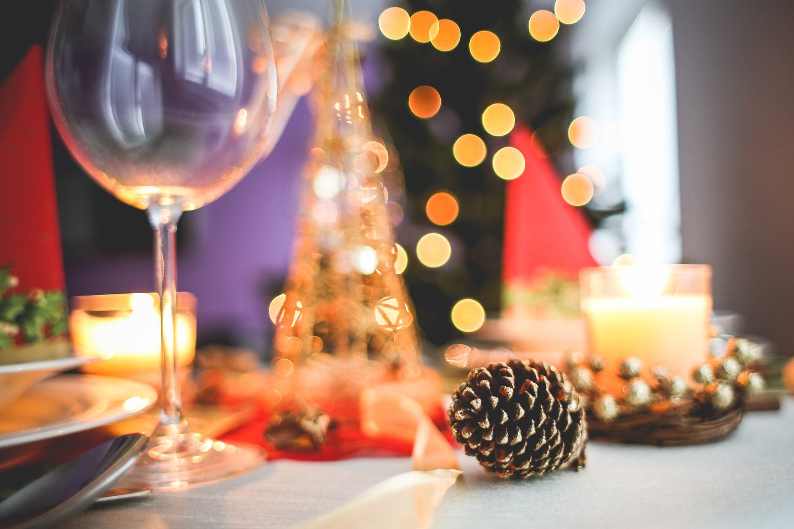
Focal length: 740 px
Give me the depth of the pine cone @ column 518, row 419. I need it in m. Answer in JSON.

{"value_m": 0.277}

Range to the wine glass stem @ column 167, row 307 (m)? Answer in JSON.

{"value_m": 0.315}

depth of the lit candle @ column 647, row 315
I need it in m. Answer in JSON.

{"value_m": 0.370}

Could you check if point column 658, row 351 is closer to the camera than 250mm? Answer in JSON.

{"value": false}

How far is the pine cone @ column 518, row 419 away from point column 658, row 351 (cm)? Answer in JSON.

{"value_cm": 12.5}

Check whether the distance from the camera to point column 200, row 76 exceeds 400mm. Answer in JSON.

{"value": false}

